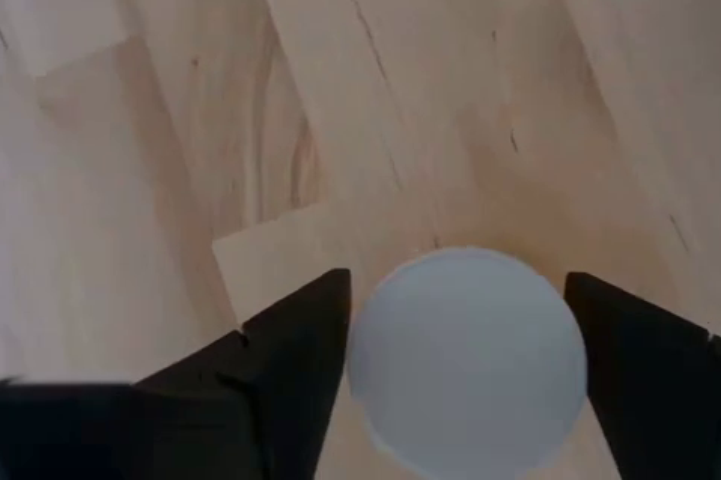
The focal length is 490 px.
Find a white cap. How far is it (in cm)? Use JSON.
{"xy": [464, 367], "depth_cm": 9.1}
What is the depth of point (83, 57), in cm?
17.5
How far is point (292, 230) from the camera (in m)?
0.17
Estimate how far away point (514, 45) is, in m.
0.16
